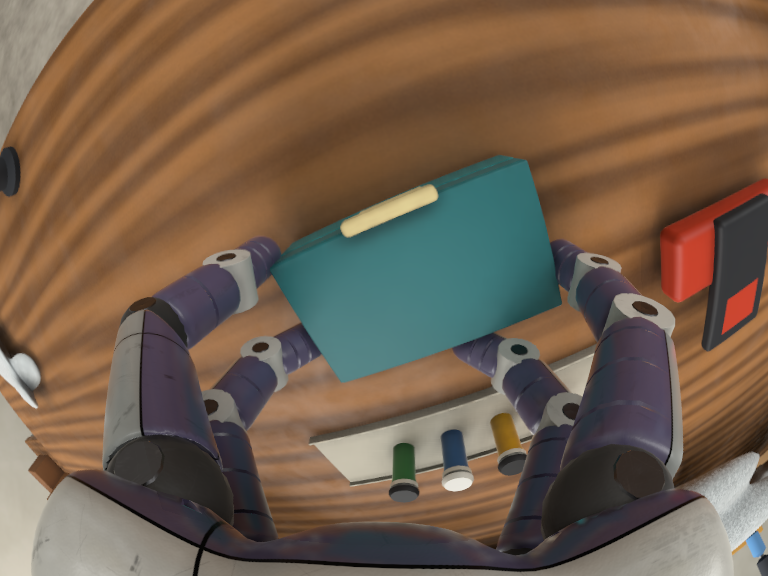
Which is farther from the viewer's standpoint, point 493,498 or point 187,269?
point 493,498

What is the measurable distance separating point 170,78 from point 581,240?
320mm

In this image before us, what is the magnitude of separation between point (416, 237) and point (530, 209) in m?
0.062

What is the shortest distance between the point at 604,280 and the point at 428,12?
0.593 feet

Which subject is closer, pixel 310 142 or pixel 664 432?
pixel 664 432

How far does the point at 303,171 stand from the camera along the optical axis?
0.196 meters

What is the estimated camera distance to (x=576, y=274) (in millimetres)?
149

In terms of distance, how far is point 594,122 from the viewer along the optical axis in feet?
0.559

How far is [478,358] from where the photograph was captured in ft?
0.619

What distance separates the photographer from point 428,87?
171mm

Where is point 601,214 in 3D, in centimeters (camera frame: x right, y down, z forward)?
(15.8, -5.3, 19.8)

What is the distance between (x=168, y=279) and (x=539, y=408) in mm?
281

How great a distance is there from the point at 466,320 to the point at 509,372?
0.039 meters

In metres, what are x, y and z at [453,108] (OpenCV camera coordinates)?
(0.042, -0.109, 0.176)

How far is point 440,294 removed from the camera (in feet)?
0.585

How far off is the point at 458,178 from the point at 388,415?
21.5cm

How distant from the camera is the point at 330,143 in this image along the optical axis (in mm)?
188

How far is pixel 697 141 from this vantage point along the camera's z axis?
161mm

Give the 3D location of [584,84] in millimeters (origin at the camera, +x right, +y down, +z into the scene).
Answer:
(133, -135, 160)

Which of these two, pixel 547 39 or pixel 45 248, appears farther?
pixel 45 248

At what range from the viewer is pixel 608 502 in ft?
0.129

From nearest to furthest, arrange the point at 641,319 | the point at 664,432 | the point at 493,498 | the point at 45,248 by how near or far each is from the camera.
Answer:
the point at 664,432
the point at 641,319
the point at 45,248
the point at 493,498

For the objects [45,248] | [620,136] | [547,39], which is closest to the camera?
[547,39]
